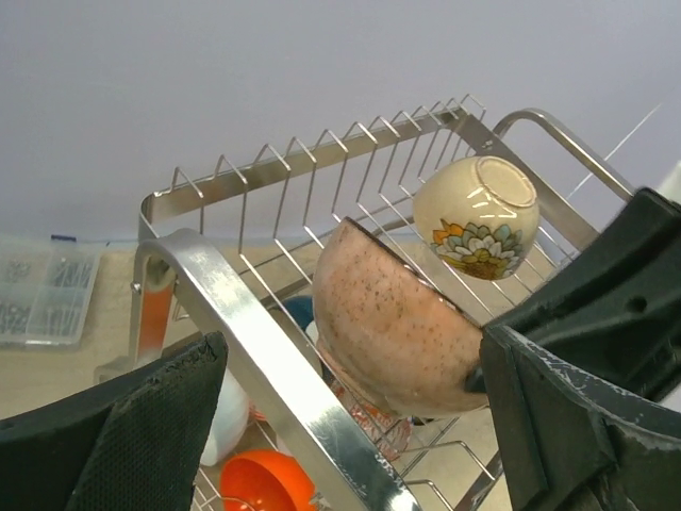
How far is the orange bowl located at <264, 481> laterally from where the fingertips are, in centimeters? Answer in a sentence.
Seen from the wrist camera, the orange bowl located at <264, 481> is offset from the fingertips by 11.0cm to the left.
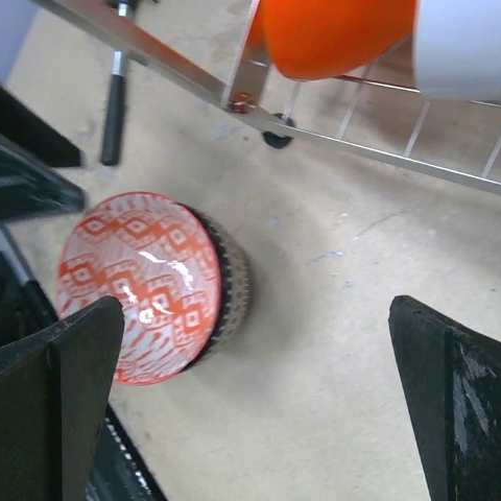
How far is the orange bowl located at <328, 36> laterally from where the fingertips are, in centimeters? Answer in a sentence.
Seen from the wrist camera, the orange bowl located at <328, 36> is offset from the fingertips by 3.0cm to the right.
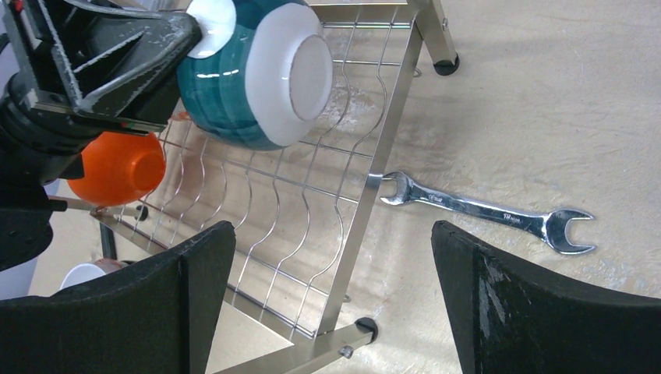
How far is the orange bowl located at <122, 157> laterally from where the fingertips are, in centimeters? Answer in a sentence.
Seen from the wrist camera, the orange bowl located at <122, 157> is offset from the fingertips by 21.8cm to the left.
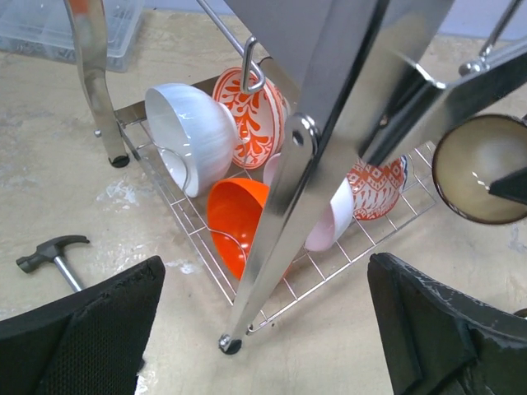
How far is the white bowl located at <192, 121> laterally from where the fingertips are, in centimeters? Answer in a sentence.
Seen from the wrist camera, the white bowl located at <192, 121> is offset from the fingertips by 8.2cm to the left.
